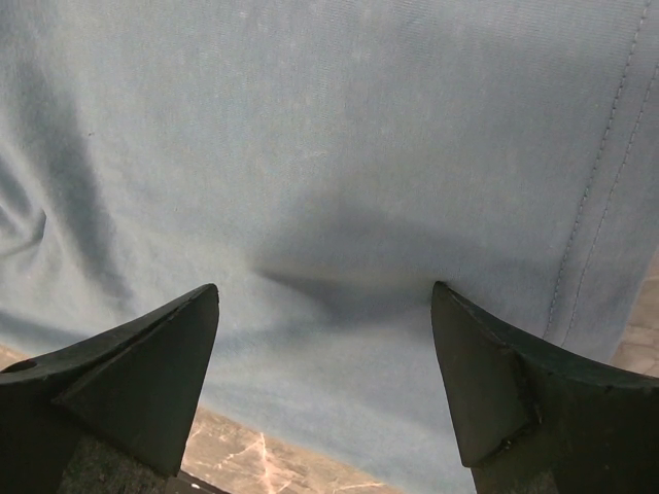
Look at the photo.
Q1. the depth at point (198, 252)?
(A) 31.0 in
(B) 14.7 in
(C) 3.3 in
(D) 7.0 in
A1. D

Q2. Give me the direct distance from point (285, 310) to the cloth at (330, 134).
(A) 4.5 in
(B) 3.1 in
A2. B

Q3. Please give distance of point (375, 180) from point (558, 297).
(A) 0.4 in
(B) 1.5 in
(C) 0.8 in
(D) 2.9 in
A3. D

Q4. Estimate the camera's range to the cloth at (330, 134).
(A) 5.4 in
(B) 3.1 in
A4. A

